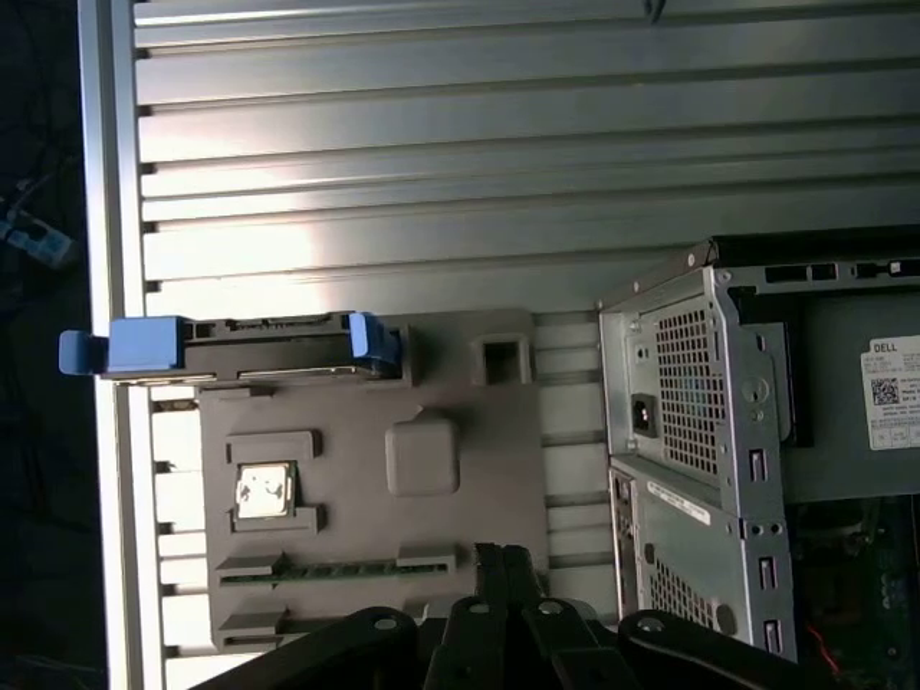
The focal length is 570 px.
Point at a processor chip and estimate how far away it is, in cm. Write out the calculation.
Pixel: (263, 485)
Edge pixels: (236, 490), (292, 490)
Apparent size = 292 − 236 = 56 px
Real size ≈ 3.5 cm
Depth = focal length × real size ÷ apparent size = 570 × 3.5 ÷ 56 = 35.6 cm
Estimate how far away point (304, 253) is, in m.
0.378
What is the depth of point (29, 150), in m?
1.202
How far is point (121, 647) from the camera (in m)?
0.364
